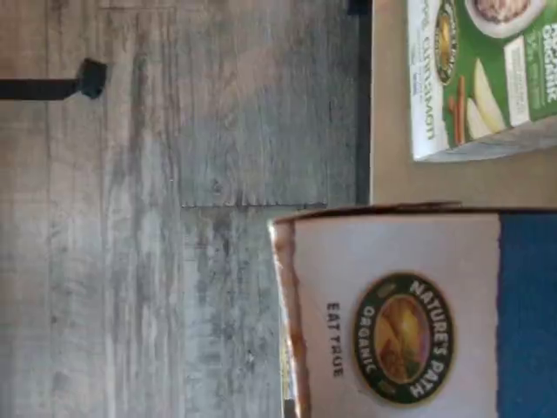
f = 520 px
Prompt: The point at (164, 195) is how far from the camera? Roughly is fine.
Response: 47 centimeters

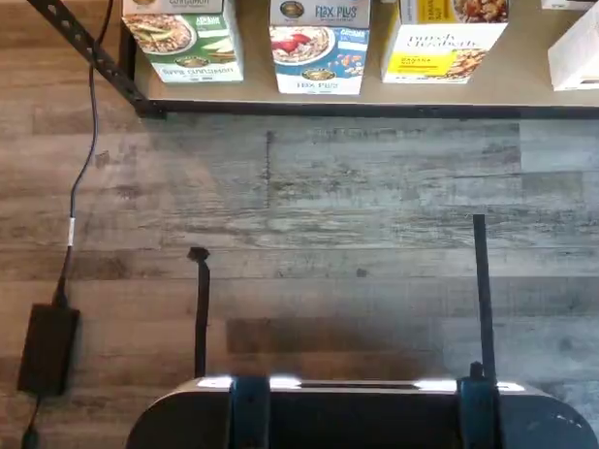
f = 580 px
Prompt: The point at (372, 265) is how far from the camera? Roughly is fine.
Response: 96 centimeters

